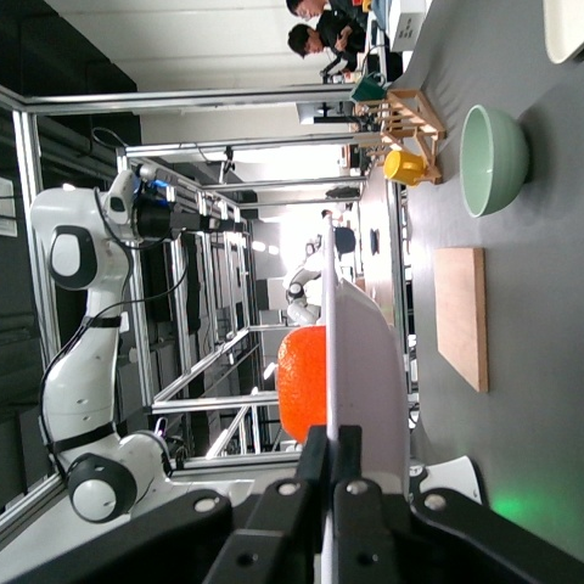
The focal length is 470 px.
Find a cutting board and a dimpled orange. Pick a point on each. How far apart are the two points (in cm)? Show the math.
Cutting board: pixel (459, 267), depth ~ 85.0 cm
Dimpled orange: pixel (302, 349), depth ~ 23.0 cm
Gap in the image plane ~ 22.4 cm
Depth gap = 85.0 - 23.0 = 62.0 cm
Straight-line distance = sqrt(gap in the image plane**2 + depth gap**2) = sqrt(22.4**2 + 62.0**2) = 65.9 cm
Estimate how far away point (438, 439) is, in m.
1.222
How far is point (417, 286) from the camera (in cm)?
139.8
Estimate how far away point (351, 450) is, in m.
0.140
